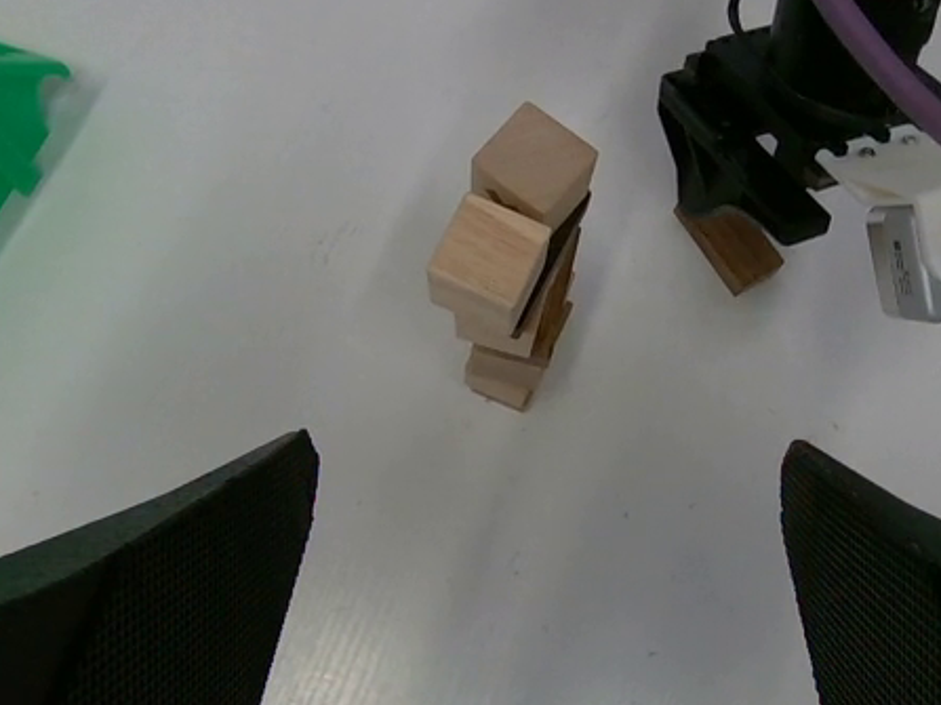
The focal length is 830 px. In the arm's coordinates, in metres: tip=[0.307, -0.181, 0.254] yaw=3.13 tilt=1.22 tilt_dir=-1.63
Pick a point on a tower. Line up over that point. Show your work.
Tower: pixel (493, 264)
Going straight down, the gripper lands at: (506, 571)
Error right in the image ≈ -0.011 m
Error up in the image ≈ 0.078 m
Image right, in the arm's axes = (cos(yaw), sin(yaw)) = (cos(3.13), sin(3.13)) = (-1.000, 0.012)
Image up, in the arm's axes = (-sin(yaw), cos(yaw)) = (-0.012, -1.000)
Move = error right × image right + error up × image up = -0.011 × (-1.000, 0.012) + 0.078 × (-0.012, -1.000) = (0.010, -0.078) m
Target = tip + move = (0.307, -0.181) + (0.010, -0.078) = (0.317, -0.259) m
Distance to move = √(0.010² + (-0.078)²) = 0.079 m
Lined up before the move (within 0.02 m)? 0.079 ≥ 0.02, so no
